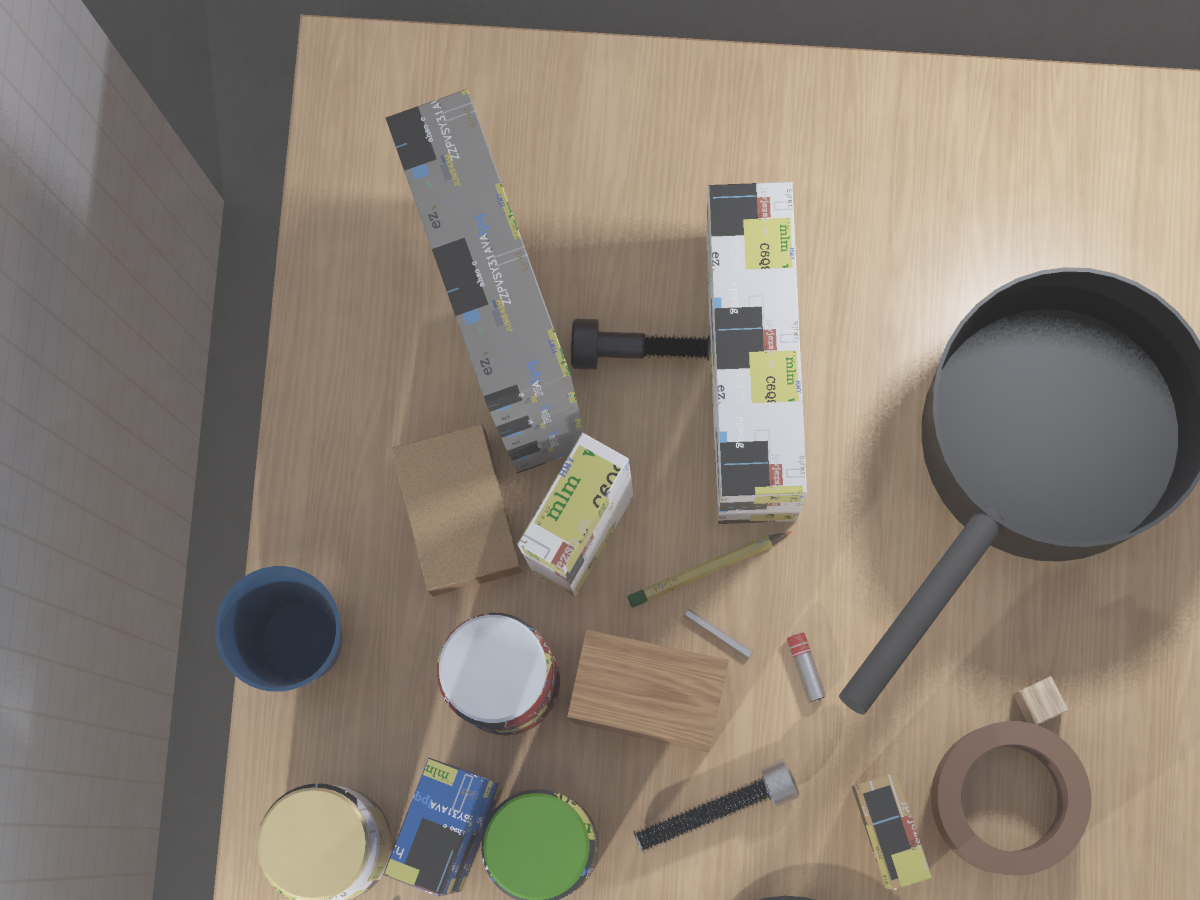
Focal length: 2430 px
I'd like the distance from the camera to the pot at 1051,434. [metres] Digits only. 1.8
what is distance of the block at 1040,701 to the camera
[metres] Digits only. 1.8
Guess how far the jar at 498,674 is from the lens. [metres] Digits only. 1.7
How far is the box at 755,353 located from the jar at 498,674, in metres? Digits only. 0.3
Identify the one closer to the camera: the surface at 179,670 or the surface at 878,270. surface at 878,270
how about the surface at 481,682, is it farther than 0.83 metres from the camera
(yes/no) yes
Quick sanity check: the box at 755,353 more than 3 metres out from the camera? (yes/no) no
